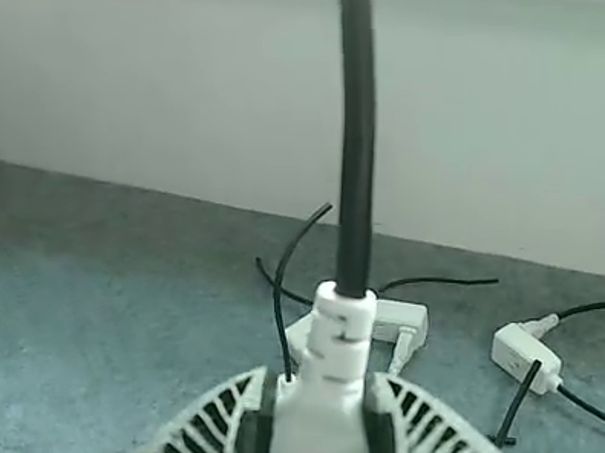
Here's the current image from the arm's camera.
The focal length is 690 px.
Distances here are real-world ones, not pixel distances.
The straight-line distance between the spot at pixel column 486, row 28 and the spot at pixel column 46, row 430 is 16.0 inches.
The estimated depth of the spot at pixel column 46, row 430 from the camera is 18.9 inches.
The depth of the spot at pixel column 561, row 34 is 18.0 inches.
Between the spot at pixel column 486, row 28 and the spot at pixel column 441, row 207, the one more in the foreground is the spot at pixel column 486, row 28.
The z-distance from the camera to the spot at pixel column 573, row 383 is 18.3 inches.
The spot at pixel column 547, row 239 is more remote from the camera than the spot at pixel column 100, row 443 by 4.1 inches.
